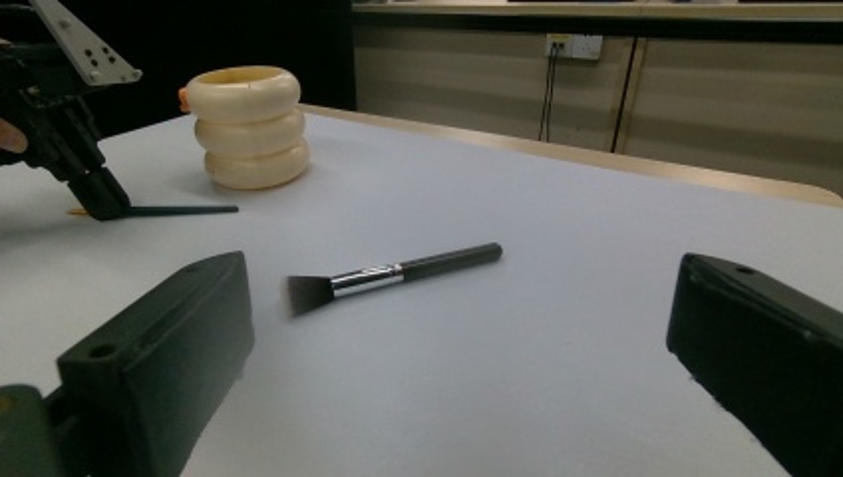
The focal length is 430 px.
Does a 5 centimetres opening suffice to grasp the pot seen at (247, 124) across its width?
(1) Yes (2) No
2
